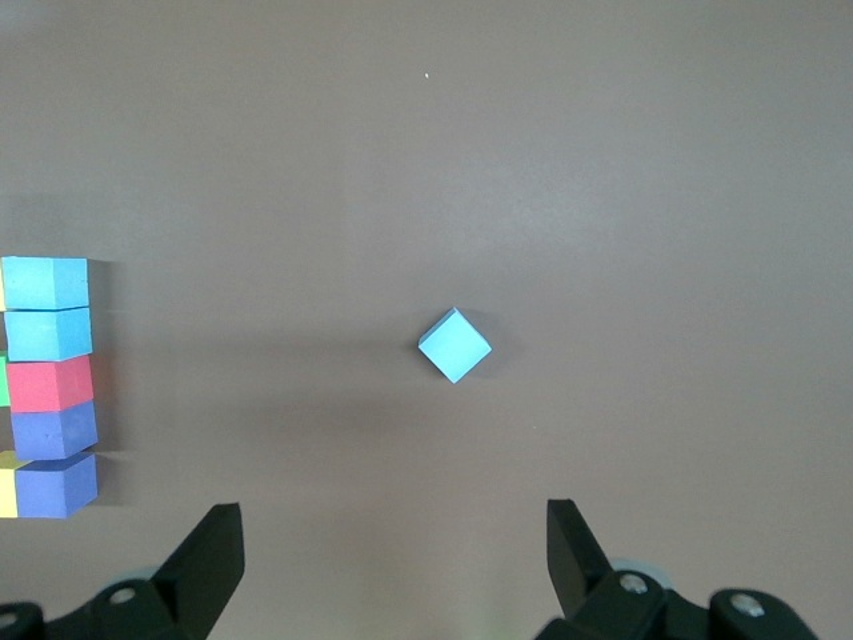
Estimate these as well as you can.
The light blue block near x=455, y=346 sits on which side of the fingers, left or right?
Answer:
Right, that's it.
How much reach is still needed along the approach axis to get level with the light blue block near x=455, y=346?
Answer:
The light blue block near x=455, y=346: 0.428 metres.
